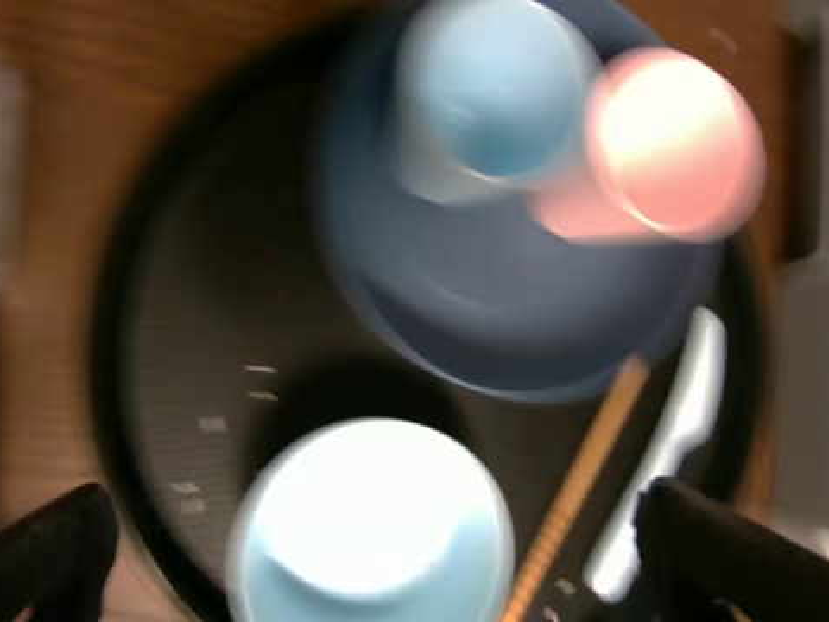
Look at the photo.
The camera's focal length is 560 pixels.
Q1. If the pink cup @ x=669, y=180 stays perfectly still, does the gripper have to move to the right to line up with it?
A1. Yep.

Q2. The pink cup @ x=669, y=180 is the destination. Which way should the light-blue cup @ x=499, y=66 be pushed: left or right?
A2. Right.

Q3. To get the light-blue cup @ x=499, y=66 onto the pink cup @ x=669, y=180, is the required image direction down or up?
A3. Down.

